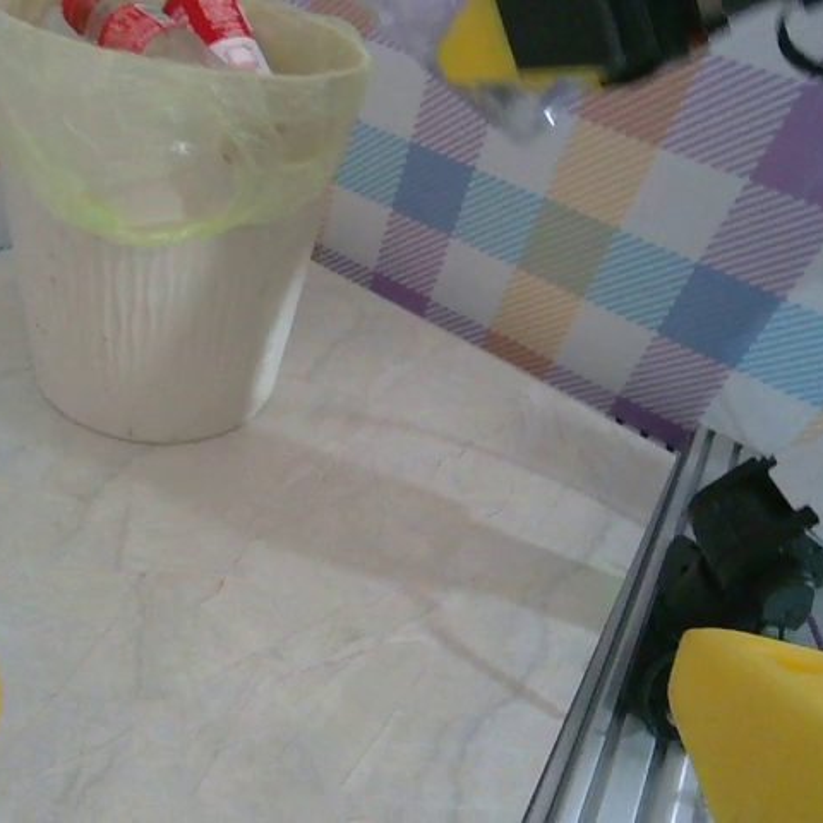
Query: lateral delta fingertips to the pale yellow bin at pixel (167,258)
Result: Around 0.102 metres left.
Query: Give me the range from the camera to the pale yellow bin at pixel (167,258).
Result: The camera is 0.429 metres from the pale yellow bin at pixel (167,258).
